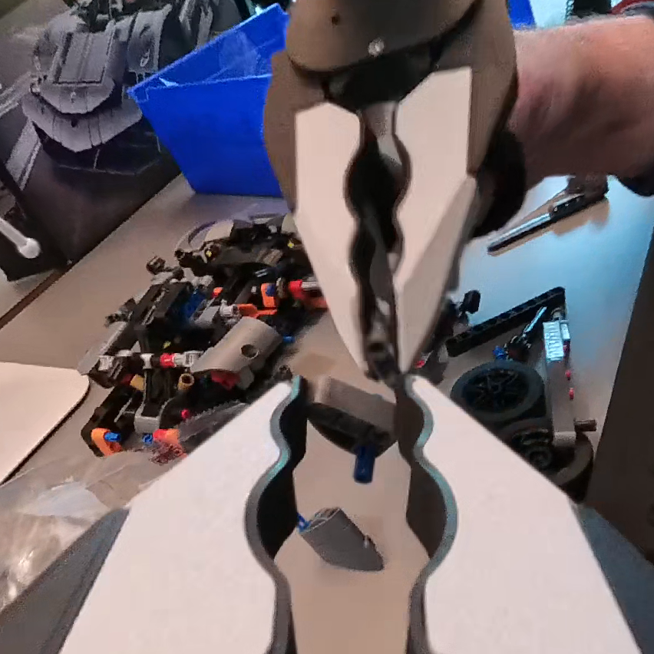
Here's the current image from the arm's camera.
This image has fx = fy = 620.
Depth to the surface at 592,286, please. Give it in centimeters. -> Roughly 34.4 centimeters from the viewpoint.
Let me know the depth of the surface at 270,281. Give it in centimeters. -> It's about 39.8 centimeters away.
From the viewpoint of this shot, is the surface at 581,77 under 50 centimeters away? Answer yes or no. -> yes
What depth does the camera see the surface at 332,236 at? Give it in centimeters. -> Estimated at 21.8 centimeters.
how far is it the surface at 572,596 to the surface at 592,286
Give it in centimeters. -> The distance is about 29.9 centimeters.
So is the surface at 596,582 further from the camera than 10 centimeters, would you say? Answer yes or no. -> no
